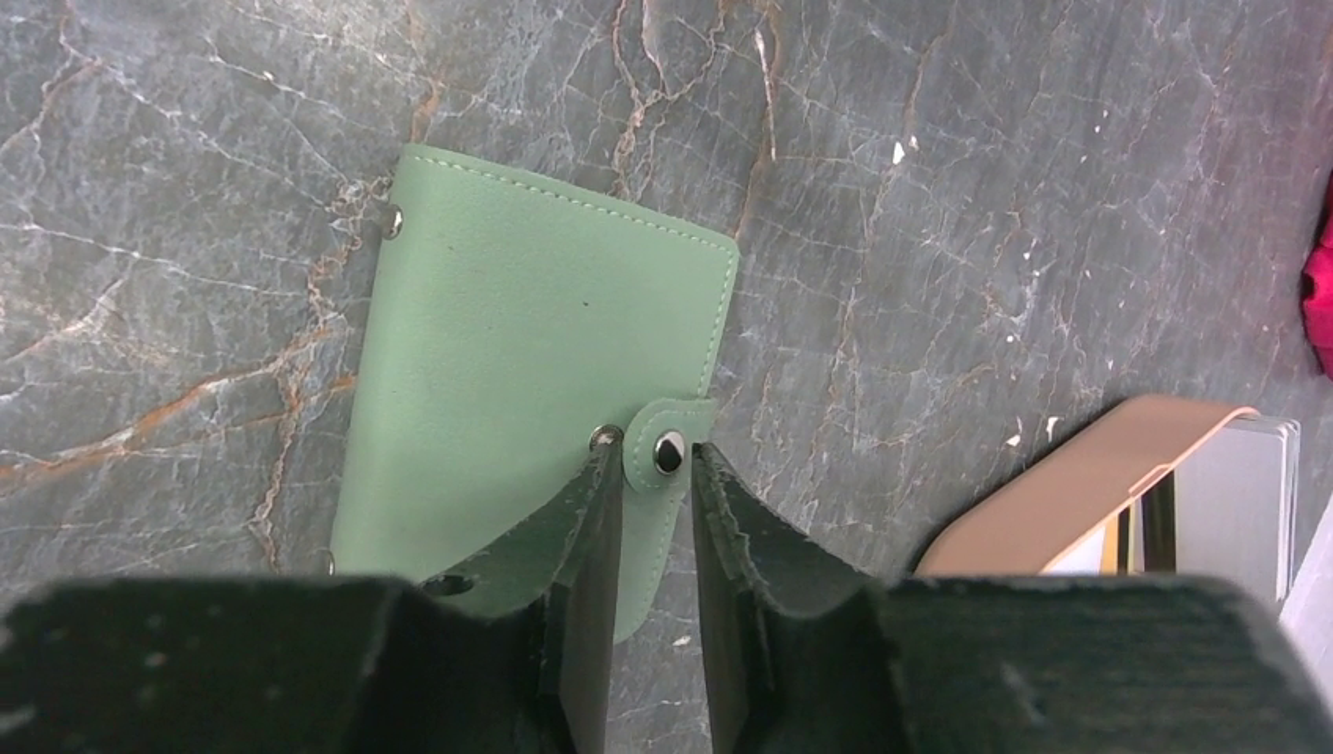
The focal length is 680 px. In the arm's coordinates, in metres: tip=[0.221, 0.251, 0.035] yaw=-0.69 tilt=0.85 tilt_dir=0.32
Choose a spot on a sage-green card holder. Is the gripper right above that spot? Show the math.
Sage-green card holder: pixel (552, 294)
Where the gripper would land: (651, 453)
Offset right in the picture ≈ -0.020 m
Offset up in the picture ≈ 0.035 m
Picture right, in the arm's axes = (cos(yaw), sin(yaw)) = (cos(-0.69), sin(-0.69)) = (0.771, -0.637)
Picture up, in the arm's axes = (-sin(yaw), cos(yaw)) = (0.637, 0.771)
Move = offset right × picture right + offset up × picture up = -0.020 × (0.771, -0.637) + 0.035 × (0.637, 0.771) = (0.007, 0.040) m
Target = tip + move = (0.221, 0.251) + (0.007, 0.040) = (0.228, 0.291) m
Distance to move = √(0.007² + 0.040²) = 0.041 m
Lined up (within 0.02 m)? 0.041 ≥ 0.02, so no
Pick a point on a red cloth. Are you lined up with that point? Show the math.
Red cloth: pixel (1316, 305)
Where the gripper would land: (651, 453)
Offset right in the picture ≈ 0.442 m
Offset up in the picture ≈ 0.013 m
Picture right, in the arm's axes = (cos(yaw), sin(yaw)) = (cos(-0.69), sin(-0.69)) = (0.771, -0.637)
Picture up, in the arm's axes = (-sin(yaw), cos(yaw)) = (0.637, 0.771)
Move = offset right × picture right + offset up × picture up = 0.442 × (0.771, -0.637) + 0.013 × (0.637, 0.771) = (0.349, -0.272) m
Target = tip + move = (0.221, 0.251) + (0.349, -0.272) = (0.570, -0.021) m
Distance to move = √(0.349² + (-0.272)²) = 0.442 m
Lined up (within 0.02 m)? 0.442 ≥ 0.02, so no
